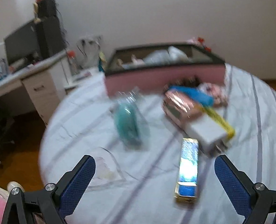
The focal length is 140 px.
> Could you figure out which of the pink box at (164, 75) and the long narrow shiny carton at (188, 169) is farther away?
My answer is the pink box.
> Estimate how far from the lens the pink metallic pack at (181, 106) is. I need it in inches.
Estimated at 7.7 inches.
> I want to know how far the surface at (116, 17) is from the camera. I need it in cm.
It's roughly 118.5 centimetres from the lens.
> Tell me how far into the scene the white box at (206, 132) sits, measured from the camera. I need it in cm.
I'd say 16.6 centimetres.
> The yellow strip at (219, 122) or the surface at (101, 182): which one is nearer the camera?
It looks like the surface at (101, 182) is nearer.
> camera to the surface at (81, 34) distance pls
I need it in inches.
Estimated at 48.8 inches.
